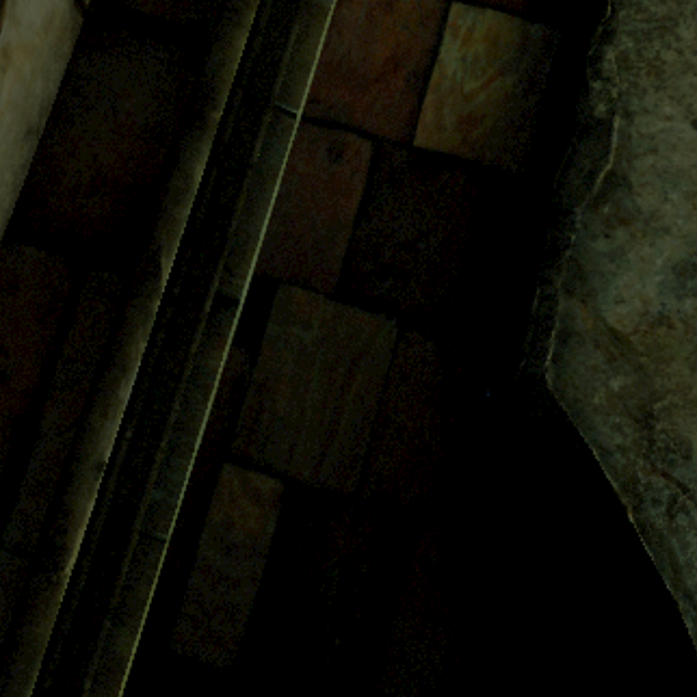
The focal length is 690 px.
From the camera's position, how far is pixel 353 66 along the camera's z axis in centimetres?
477

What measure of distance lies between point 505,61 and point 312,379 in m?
2.58

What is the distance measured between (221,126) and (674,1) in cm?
392

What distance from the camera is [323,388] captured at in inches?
171

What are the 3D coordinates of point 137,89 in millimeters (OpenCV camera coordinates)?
(-532, -642, 1670)

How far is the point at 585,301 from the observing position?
4142 millimetres

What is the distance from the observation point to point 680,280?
4.13 meters

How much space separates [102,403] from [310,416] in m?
2.86

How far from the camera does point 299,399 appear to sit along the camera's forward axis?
4305mm

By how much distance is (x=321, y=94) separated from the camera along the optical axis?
470 centimetres

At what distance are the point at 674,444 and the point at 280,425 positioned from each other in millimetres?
2142

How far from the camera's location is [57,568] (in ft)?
4.57

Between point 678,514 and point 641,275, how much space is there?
1.29m

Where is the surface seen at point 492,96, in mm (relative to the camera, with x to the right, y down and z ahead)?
(923, -1699, 4916)

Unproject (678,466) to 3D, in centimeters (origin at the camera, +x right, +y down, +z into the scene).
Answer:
(169, 63, 394)

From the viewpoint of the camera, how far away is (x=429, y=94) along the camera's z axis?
4838mm

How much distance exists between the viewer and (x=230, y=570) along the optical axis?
4048mm
